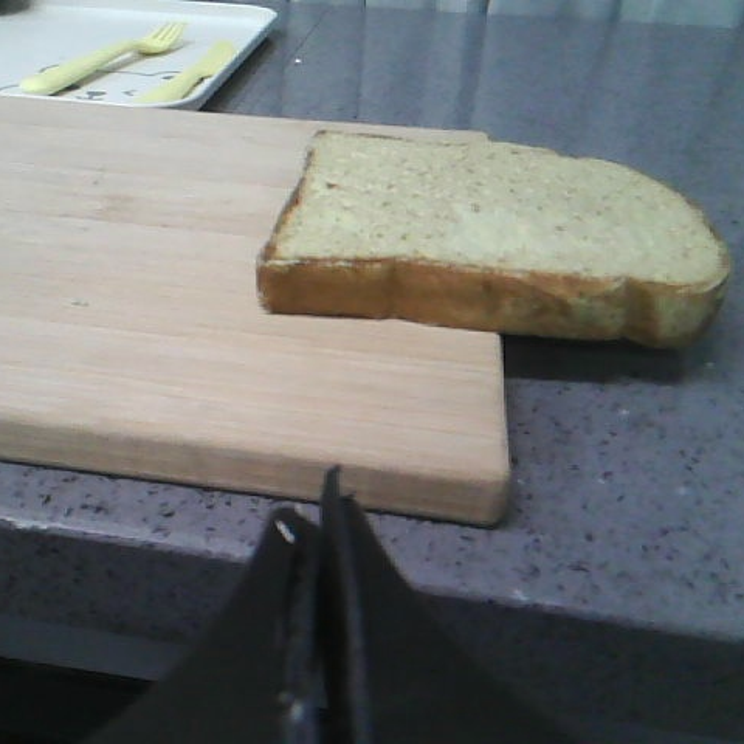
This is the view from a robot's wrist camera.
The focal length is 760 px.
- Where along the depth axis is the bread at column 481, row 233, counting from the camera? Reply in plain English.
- It's 24.1 cm away.
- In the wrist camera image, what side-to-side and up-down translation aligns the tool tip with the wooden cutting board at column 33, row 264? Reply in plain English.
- 9.2 cm left and 1.0 cm up should do it.
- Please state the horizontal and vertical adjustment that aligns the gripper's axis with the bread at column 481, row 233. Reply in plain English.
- Shift it 5.3 cm right and 2.2 cm up.
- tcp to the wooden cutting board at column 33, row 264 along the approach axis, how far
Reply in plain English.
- Close to 14.7 cm.
